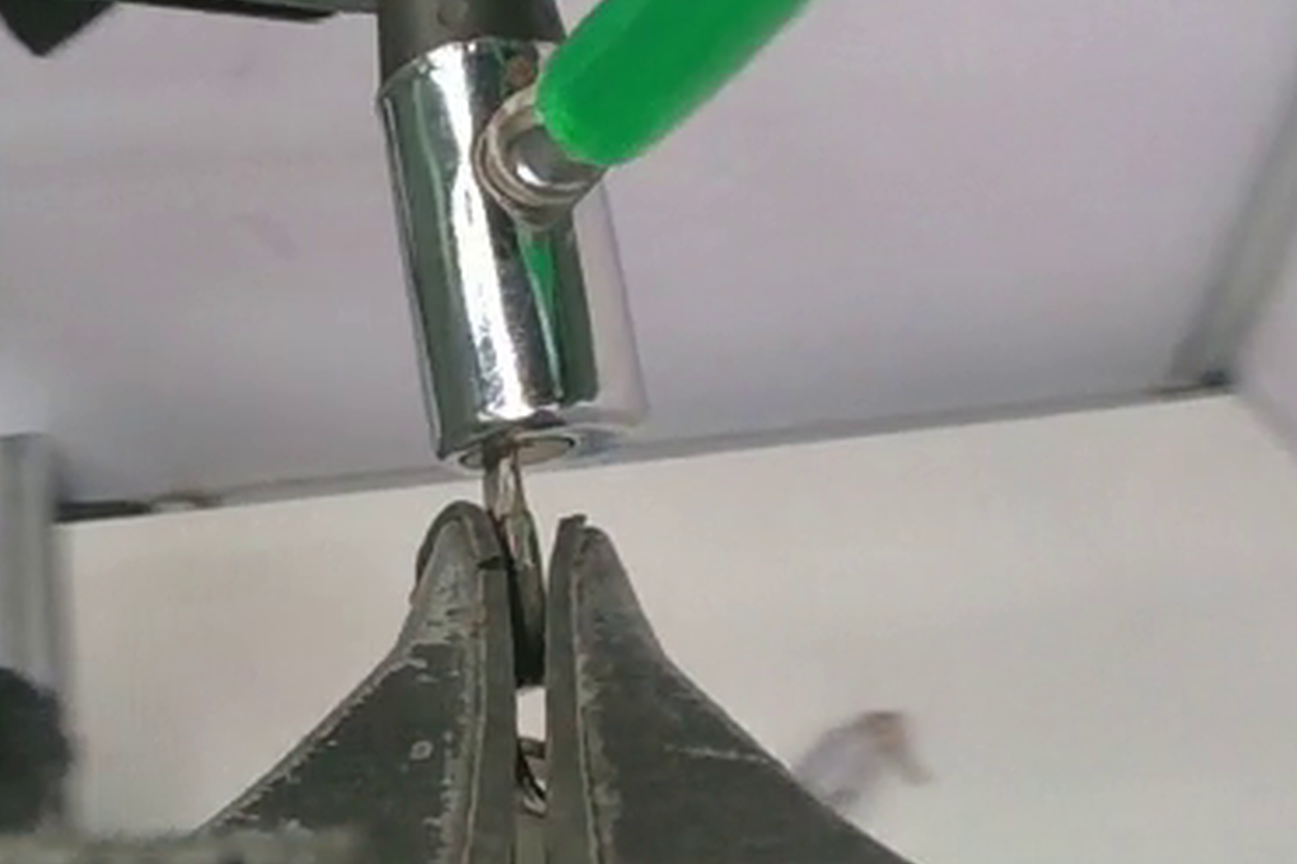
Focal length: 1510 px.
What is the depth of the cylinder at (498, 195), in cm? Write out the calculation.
Actual size ≈ 4.1 cm
Opposite edges: (470, 40), (546, 460)
Size in pixels = sqrt((546 - 470)^2 + (460 - 40)^2) = 427 px
Depth = focal length * actual size / size in pixels = 1510 * 4.1 / 427 = 14.5 cm
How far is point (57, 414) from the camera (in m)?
0.785
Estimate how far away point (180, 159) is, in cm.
71.5
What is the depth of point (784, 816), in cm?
8.0
